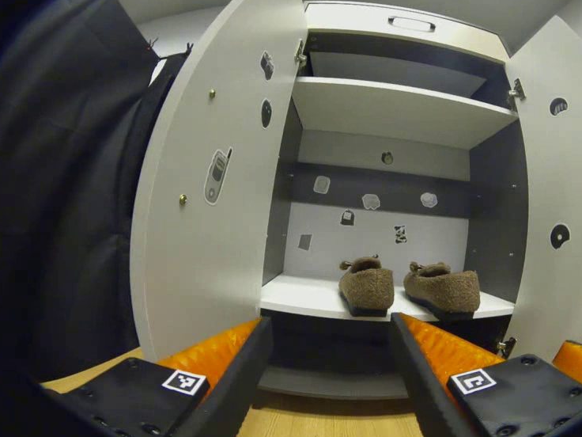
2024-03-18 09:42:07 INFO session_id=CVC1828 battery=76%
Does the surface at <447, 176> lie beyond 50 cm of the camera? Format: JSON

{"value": true}

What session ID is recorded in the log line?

The recorded session ID is CVC1828.

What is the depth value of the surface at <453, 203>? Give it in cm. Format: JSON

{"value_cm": 59.2}

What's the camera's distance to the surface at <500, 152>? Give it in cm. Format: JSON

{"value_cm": 41.2}

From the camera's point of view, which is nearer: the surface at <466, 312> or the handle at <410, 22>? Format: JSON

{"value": "surface at <466, 312>"}

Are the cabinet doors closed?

No, they are open.

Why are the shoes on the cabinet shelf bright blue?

The shoes on the shelf are brown, not bright blue.

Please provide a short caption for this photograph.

Brown shoes in an open white cabinet

